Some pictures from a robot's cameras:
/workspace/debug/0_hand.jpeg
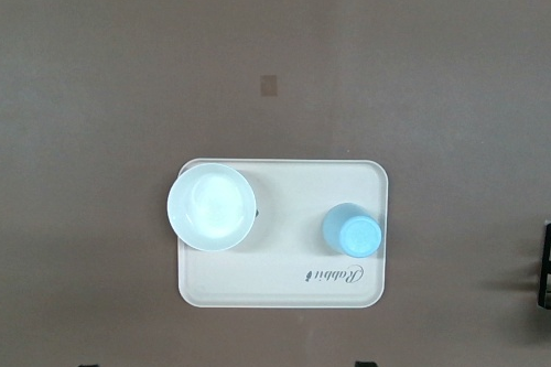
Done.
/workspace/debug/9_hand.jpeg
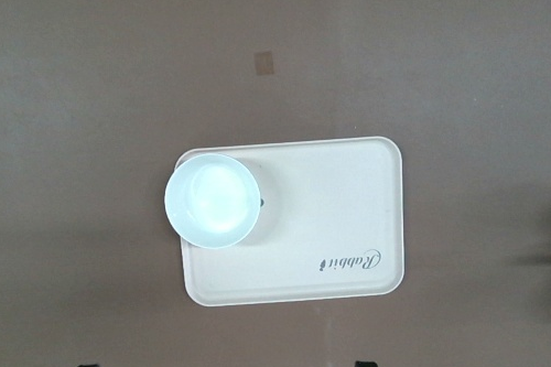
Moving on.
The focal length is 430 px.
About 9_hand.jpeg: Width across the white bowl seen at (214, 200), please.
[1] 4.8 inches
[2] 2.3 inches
1
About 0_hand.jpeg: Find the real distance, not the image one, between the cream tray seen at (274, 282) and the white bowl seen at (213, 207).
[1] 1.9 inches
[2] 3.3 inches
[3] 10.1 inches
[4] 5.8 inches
4
